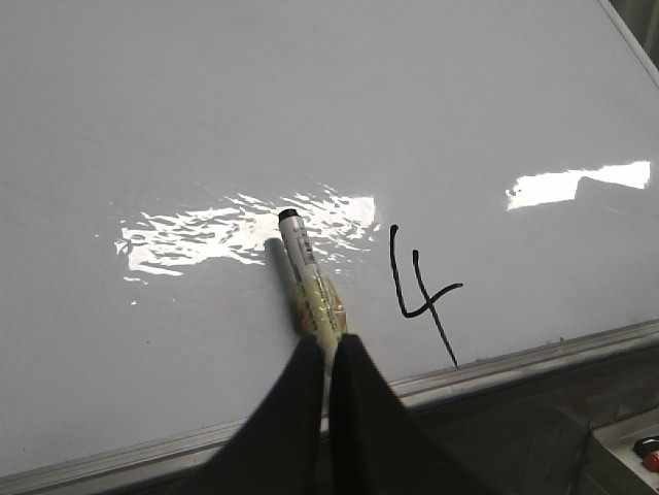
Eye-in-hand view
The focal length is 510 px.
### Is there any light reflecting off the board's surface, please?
Yes, there is.

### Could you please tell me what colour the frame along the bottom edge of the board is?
The frame along the bottom edge is silver-grey.

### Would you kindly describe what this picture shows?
A dark gripper holds a marker up against a glossy whiteboard that has a black number 4 written on it.

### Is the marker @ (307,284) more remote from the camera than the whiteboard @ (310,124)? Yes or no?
no

